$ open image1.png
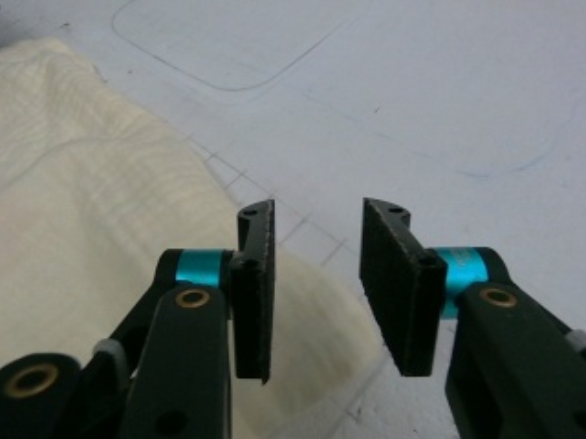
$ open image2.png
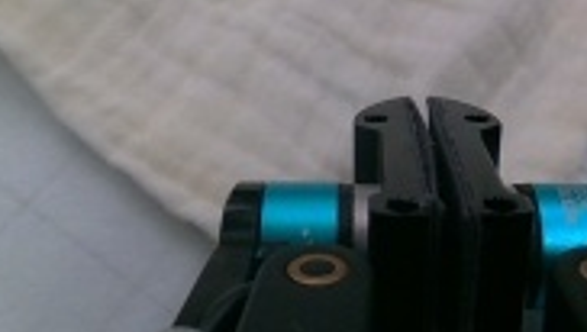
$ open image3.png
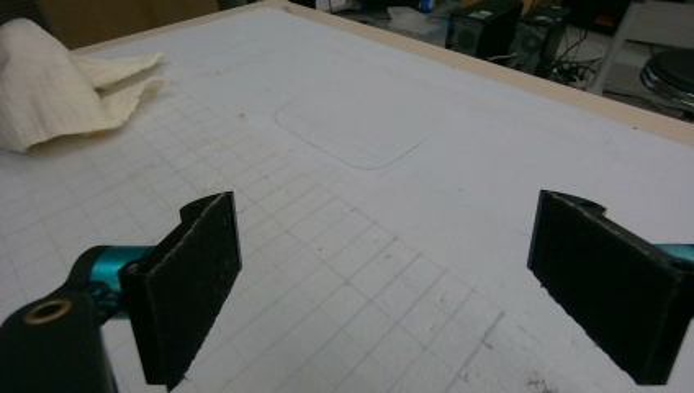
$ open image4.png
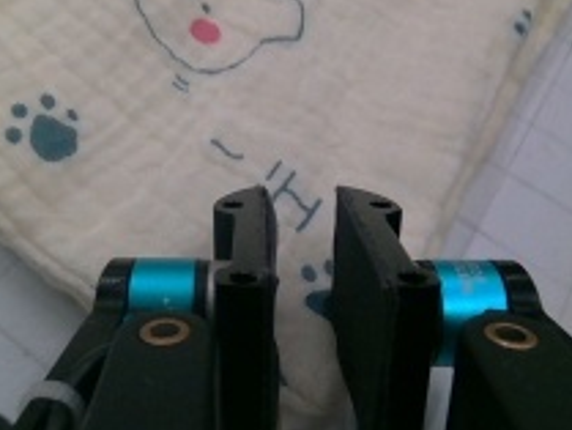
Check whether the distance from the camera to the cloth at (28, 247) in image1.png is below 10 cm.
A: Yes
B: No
B
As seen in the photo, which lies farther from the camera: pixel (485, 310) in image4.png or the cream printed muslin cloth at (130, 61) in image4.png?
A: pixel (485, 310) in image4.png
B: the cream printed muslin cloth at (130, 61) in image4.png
B
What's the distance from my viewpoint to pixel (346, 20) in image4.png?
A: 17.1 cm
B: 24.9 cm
A
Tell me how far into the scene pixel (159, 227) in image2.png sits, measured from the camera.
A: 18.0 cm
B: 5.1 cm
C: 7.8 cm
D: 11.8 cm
D
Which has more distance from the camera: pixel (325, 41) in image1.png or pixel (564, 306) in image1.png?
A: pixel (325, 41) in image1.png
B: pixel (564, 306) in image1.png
A
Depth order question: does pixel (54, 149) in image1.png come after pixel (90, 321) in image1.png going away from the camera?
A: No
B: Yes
B
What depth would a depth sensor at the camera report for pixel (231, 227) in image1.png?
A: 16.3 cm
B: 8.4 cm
A
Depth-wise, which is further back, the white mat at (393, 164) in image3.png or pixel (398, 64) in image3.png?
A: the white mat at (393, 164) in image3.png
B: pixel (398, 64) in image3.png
B
